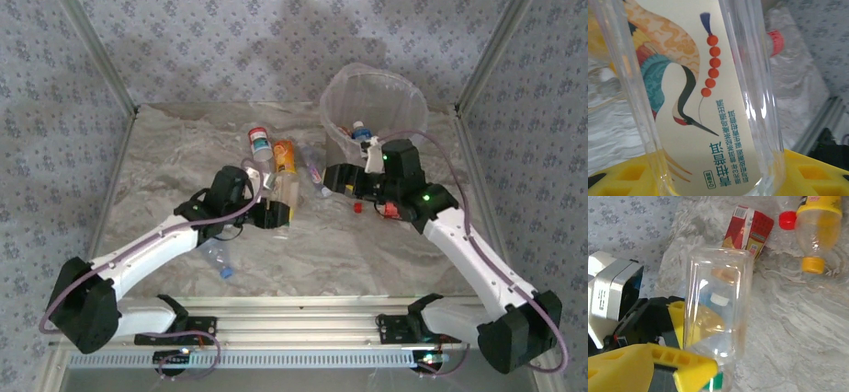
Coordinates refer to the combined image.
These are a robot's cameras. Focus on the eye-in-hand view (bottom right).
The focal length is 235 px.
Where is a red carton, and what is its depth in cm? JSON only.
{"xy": [748, 231], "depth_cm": 39.4}
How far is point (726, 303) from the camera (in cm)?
20.3
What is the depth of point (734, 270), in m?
0.198
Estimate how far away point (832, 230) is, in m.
0.312
